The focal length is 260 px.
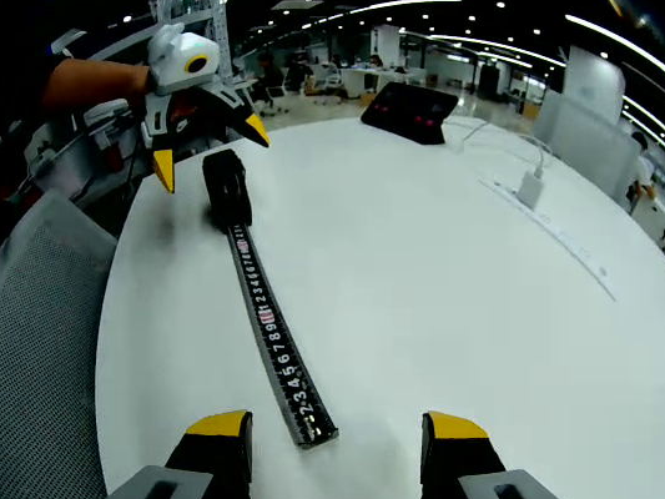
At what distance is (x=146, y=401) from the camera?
0.481 feet

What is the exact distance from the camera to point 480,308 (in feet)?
0.66

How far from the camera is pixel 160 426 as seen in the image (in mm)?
133

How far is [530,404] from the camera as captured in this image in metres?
0.13

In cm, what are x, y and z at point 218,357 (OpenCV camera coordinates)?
(-8.9, 8.1, 17.9)

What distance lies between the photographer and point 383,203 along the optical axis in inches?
12.39

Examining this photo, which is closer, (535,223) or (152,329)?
(152,329)

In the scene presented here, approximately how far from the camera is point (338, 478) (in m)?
0.11

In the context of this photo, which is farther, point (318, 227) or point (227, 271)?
point (318, 227)

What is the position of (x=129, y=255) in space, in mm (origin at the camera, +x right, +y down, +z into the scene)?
(-277, -3, 283)

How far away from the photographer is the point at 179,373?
16.7cm

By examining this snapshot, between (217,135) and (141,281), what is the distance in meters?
0.19

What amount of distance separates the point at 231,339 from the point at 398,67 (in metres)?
5.22

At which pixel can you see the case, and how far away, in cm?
(225, 185), 28.2 cm

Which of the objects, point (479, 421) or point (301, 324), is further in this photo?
point (301, 324)

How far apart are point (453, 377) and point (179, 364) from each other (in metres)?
0.21

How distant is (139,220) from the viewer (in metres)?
0.35

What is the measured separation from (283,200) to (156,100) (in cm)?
21.3
